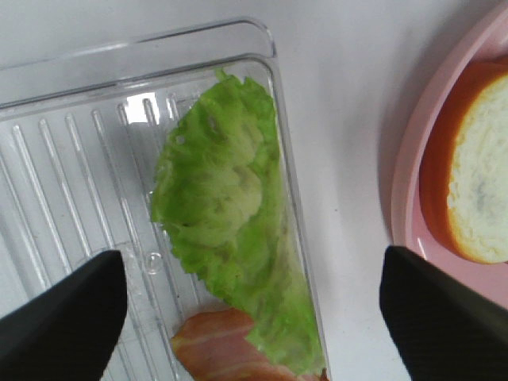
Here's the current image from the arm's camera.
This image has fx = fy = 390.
### How much should the hand move in the plane at right angles to the fingers to point right at the orange-brown crust located at (479,75), in meters?
Right 0.099 m, up 0.051 m.

### How long is a straight line from the fingertips to the lettuce, in meters?
0.059 m.

### How much approach distance remains between the fingertips and the pink plate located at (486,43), in meters?
0.077 m.

### State the up/down offset of the pink plate from the gripper's pointing line in the end effector's frame. (Unit: meters)
Up 0.064 m.

### What's the planar correction from the current tool axis to the bacon, in meters?
Left 0.020 m, down 0.079 m.

